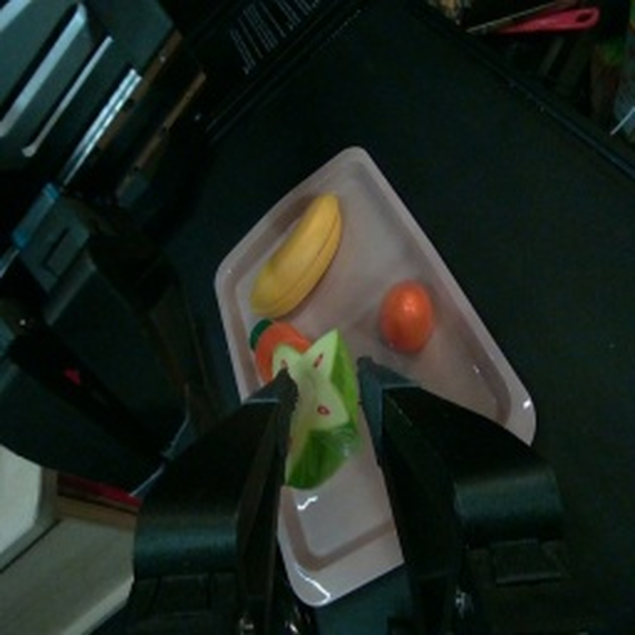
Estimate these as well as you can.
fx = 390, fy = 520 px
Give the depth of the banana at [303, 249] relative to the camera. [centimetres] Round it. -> 27
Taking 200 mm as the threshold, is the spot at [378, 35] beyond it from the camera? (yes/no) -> yes
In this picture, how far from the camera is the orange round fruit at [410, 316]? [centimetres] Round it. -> 22
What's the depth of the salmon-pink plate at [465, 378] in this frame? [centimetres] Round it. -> 22
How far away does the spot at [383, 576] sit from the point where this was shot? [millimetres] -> 202
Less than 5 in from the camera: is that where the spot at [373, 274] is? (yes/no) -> no
